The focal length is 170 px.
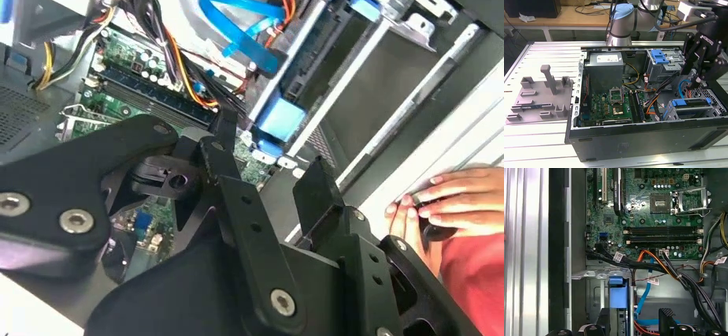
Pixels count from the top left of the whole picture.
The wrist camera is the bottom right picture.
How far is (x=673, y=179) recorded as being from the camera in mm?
359

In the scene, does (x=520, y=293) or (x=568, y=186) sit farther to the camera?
(x=520, y=293)

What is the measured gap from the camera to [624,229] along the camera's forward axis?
13.75 inches

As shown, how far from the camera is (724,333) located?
0.343ft

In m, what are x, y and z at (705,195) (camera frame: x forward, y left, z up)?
(0.330, -0.177, 0.112)

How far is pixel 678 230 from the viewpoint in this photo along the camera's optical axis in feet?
1.146

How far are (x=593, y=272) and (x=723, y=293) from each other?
22.3 cm

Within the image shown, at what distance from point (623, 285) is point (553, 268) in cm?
9.3

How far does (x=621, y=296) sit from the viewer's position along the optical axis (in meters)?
0.224

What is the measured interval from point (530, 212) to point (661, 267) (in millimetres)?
326

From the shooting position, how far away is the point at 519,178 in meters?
0.415

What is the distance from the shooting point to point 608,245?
36.1 centimetres

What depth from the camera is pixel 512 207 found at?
16.36 inches

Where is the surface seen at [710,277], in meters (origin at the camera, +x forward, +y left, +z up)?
(0.311, -0.175, -0.048)

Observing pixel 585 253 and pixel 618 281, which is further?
pixel 585 253

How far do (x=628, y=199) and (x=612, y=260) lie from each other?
145 millimetres

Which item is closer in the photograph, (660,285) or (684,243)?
(684,243)
